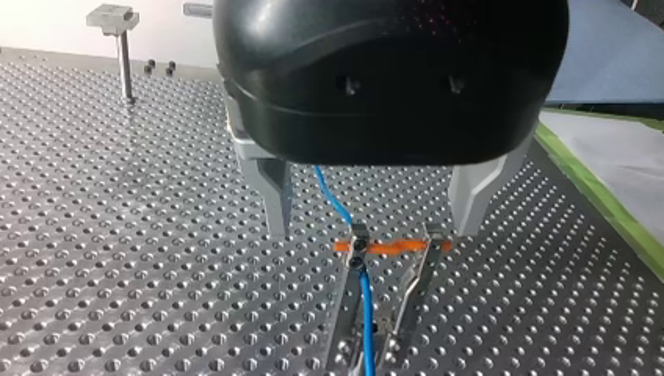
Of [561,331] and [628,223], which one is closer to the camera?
[561,331]

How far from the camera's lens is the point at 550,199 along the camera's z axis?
54.1 cm

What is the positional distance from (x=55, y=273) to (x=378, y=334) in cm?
27.6

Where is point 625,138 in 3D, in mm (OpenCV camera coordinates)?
(463, -103, 767)

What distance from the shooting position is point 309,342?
1.068 feet

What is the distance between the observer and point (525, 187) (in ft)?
1.829

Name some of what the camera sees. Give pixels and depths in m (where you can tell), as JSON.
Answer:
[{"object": "clip", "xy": [357, 248], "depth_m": 0.149}, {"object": "blue cable", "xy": [365, 312]}]

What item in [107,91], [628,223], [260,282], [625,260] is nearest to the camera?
[260,282]

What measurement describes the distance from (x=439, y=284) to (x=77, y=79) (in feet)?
1.779

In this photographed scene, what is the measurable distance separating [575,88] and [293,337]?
0.794 metres

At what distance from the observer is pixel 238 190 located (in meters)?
0.464

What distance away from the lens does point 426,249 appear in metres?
0.154

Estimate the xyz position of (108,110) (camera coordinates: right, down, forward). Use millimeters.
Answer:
(-271, -110, 568)

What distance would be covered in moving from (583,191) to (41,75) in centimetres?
70.1

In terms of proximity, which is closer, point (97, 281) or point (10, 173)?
point (97, 281)

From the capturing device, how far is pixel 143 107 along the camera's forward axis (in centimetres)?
59.0

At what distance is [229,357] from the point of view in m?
0.301

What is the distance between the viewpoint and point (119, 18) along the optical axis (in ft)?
1.685
